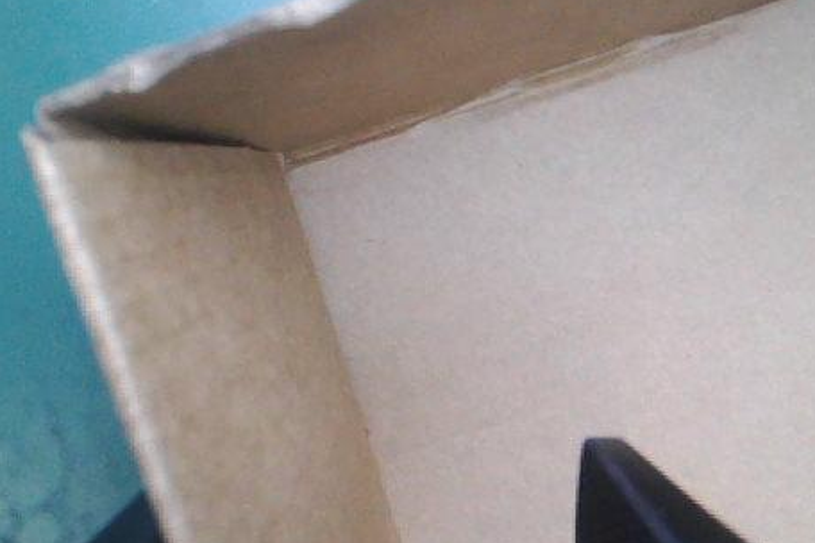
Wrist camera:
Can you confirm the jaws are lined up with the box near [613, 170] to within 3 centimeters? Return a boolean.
False

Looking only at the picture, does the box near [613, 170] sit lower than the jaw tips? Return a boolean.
False

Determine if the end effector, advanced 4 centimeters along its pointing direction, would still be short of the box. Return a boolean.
True

